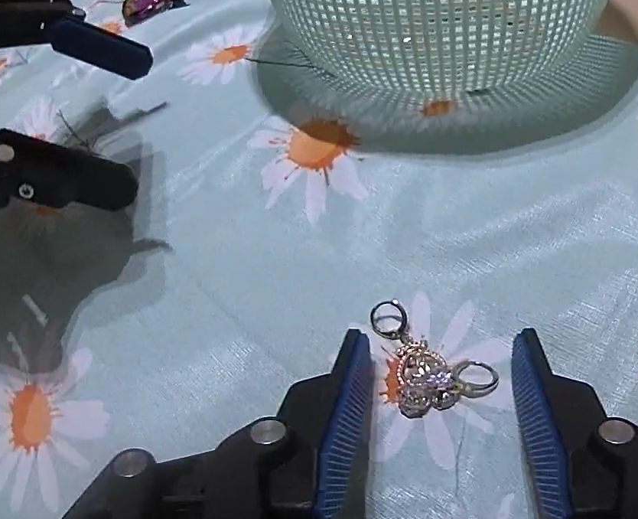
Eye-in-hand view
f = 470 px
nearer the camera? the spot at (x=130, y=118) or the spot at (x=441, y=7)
Going with the spot at (x=441, y=7).

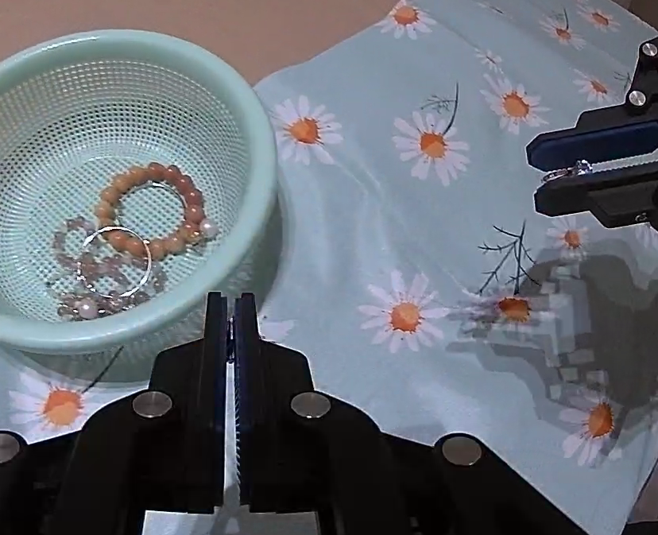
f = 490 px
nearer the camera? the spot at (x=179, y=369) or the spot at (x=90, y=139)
Going with the spot at (x=179, y=369).

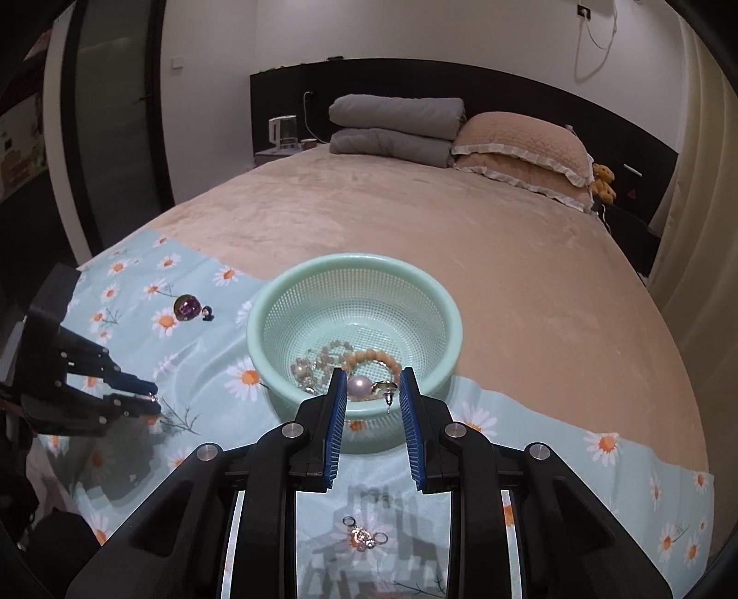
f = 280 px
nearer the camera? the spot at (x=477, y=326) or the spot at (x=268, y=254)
Going with the spot at (x=477, y=326).

